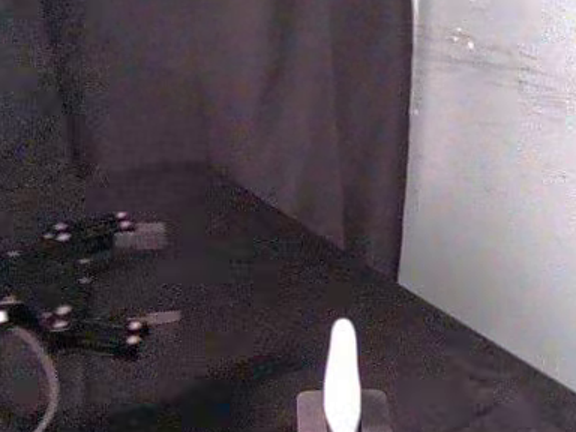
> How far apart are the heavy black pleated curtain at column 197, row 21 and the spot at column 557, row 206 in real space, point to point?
53.7 centimetres
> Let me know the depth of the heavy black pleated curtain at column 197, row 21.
80.1 centimetres
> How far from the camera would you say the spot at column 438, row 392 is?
44.5 centimetres
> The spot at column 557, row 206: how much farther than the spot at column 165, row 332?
38.0 centimetres
